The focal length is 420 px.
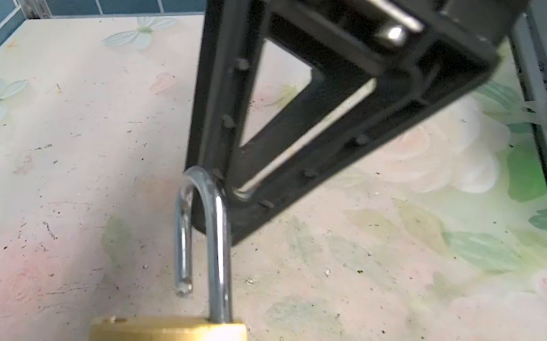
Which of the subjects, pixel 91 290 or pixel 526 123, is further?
pixel 526 123

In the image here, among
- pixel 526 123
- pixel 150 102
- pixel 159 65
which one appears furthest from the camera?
pixel 159 65

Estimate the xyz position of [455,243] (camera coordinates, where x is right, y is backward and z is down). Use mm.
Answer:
(129, -369, 50)

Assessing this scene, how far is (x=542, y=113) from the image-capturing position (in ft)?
1.474

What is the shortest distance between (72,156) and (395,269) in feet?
1.102

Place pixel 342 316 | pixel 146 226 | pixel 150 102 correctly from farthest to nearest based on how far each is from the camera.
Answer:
pixel 150 102 > pixel 146 226 > pixel 342 316

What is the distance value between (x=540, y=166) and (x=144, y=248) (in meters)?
0.336

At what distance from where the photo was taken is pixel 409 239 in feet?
1.220

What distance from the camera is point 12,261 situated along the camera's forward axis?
0.362 meters

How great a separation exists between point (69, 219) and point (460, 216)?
1.124 feet

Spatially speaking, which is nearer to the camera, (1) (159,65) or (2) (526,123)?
(2) (526,123)

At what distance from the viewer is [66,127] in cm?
47.8

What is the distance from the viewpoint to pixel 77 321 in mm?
326

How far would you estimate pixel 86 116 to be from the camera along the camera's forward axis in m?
0.487

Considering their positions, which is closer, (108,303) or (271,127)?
(271,127)

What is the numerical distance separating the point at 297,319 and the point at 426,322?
0.084 metres

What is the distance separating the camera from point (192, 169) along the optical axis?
0.367ft

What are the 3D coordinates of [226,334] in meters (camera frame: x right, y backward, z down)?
(-0.011, -0.094, 0.033)

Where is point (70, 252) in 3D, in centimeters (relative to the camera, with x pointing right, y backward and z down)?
(-18.9, -36.7, 7.3)

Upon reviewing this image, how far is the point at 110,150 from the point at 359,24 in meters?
0.394

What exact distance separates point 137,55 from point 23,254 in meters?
0.306

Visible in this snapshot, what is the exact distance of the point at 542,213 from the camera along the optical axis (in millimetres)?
386

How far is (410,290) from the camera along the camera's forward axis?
34.5 centimetres
